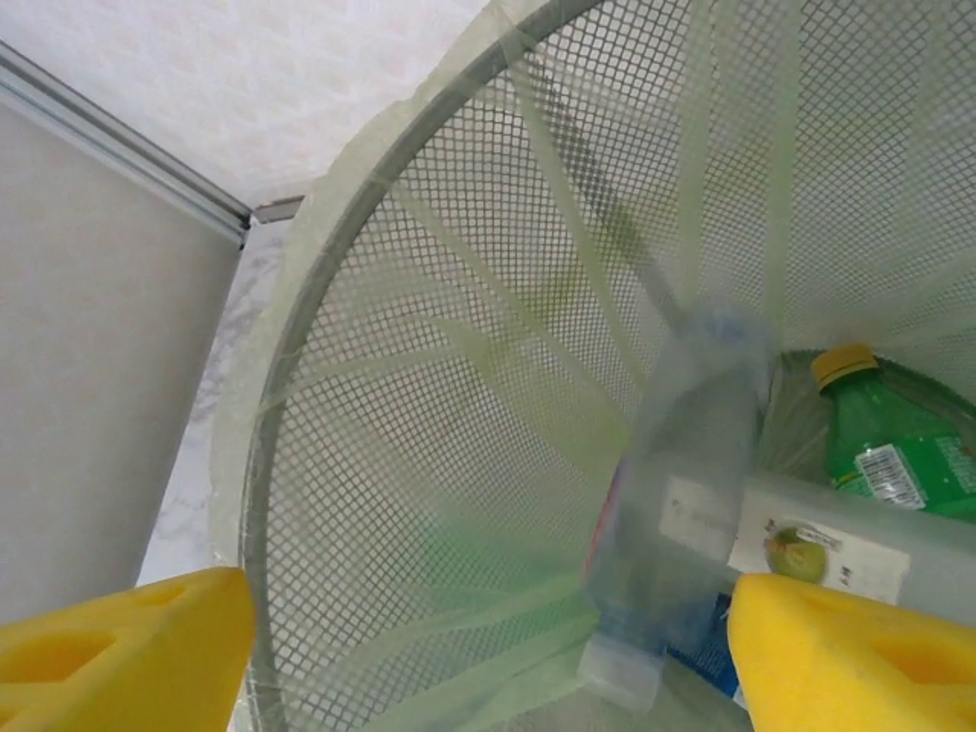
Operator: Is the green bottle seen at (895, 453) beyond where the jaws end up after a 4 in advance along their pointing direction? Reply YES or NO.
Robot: YES.
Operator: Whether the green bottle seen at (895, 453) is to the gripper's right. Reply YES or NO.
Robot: YES.
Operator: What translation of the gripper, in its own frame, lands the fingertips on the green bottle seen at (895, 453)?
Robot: Right: 7.7 in; down: 3.3 in; forward: 7.0 in.
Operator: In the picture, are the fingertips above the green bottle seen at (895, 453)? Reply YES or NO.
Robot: NO.
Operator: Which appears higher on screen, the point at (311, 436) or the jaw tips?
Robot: The point at (311, 436).
